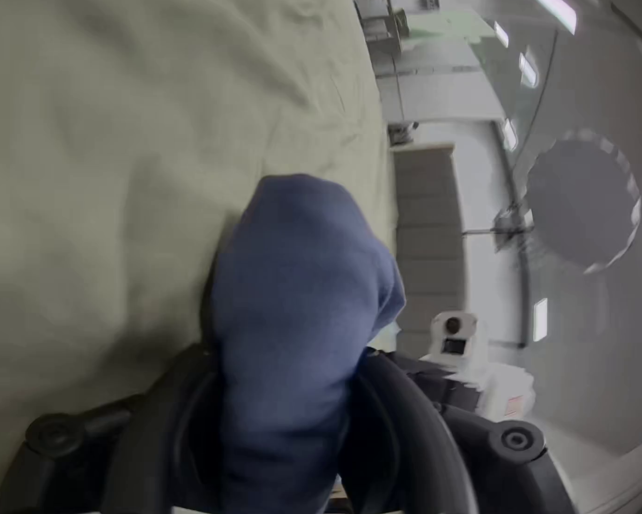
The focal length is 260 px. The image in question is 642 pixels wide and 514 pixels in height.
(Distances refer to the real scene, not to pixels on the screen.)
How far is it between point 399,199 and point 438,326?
3.804ft

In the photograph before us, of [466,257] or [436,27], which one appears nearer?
[466,257]

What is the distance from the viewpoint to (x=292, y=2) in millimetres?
136

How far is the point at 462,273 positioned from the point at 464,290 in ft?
0.24

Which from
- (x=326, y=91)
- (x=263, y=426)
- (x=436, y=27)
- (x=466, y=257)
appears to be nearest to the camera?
(x=263, y=426)

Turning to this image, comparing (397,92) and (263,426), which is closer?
(263,426)

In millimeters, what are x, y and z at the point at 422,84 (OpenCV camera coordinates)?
(1354, -2112, 2725)

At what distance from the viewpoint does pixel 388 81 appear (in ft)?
9.60

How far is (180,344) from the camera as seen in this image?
0.278 ft

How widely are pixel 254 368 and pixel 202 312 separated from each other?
1.31 inches

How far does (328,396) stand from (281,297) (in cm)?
3.7

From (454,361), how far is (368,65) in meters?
0.73

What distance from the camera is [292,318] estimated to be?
0.08m

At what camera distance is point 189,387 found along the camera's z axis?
0.217ft

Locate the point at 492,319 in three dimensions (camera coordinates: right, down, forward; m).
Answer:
(4.251, 1.629, 5.643)

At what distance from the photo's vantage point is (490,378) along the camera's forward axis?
180 millimetres

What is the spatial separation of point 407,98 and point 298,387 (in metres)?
3.46

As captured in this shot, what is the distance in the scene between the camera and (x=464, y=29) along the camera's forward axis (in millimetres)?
2395

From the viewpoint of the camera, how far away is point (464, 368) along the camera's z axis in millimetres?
185

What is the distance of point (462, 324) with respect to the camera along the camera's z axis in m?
0.21

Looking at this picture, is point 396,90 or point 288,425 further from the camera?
point 396,90

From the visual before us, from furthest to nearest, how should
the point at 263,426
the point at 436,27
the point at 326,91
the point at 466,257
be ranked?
1. the point at 436,27
2. the point at 466,257
3. the point at 326,91
4. the point at 263,426

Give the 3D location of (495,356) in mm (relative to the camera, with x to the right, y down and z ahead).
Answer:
(4432, 2613, 5586)
